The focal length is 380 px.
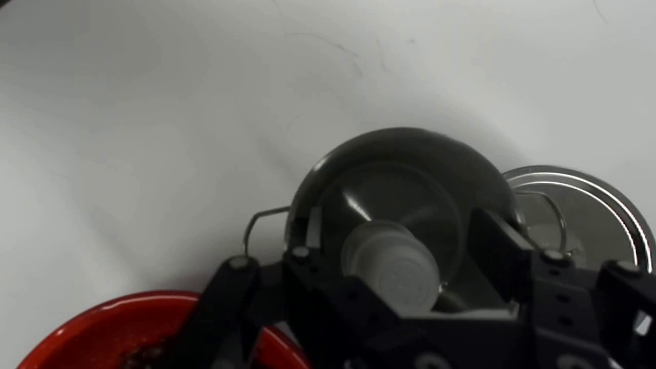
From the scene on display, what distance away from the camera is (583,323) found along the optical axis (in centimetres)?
8.7

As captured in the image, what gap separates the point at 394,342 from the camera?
0.257 ft

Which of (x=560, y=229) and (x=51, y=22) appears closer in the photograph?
(x=560, y=229)

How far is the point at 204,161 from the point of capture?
0.751 feet

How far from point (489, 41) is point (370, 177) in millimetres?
127

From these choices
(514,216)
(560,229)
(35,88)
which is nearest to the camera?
(514,216)

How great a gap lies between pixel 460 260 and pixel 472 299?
0.061ft

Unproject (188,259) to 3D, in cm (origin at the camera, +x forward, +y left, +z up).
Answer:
(22.2, 8.2, -4.4)

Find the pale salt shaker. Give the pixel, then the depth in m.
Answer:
[407, 277], 0.138 m

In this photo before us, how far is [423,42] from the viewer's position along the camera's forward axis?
0.760 feet

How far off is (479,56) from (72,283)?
0.921ft

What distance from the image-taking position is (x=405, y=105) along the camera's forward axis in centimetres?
22.8

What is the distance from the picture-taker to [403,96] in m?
0.228

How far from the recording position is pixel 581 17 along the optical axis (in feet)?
0.751

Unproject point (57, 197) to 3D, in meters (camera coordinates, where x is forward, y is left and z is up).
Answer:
(0.232, 0.166, -0.008)

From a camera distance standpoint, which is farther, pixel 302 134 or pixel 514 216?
pixel 302 134

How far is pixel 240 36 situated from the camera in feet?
0.781

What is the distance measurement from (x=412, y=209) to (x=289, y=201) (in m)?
0.078
